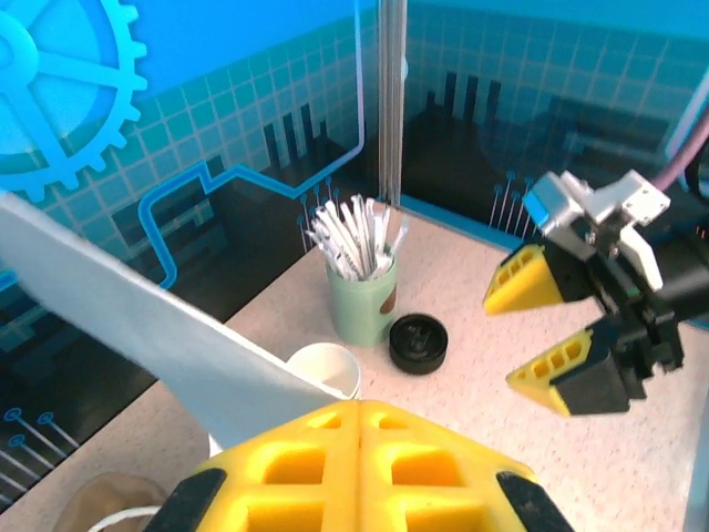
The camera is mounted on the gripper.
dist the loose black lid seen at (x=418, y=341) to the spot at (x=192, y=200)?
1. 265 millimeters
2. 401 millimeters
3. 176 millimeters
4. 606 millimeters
2
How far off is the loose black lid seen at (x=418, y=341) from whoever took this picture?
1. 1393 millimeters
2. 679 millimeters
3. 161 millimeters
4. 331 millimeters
2
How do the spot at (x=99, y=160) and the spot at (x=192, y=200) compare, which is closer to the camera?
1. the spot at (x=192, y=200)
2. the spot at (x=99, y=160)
2
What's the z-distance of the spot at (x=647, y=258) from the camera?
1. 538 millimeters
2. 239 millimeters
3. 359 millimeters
2
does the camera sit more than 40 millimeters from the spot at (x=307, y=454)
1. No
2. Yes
2
